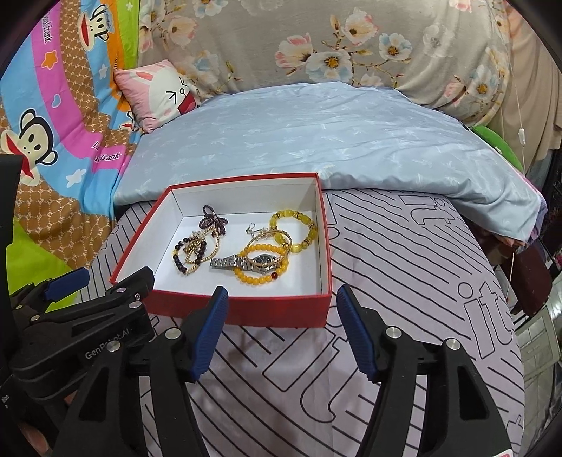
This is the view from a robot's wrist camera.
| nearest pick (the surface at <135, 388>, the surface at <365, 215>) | The surface at <135, 388> |
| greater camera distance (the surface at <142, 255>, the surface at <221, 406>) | The surface at <142, 255> |
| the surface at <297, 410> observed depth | 6 inches |
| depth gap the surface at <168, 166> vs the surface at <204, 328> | 13 inches |
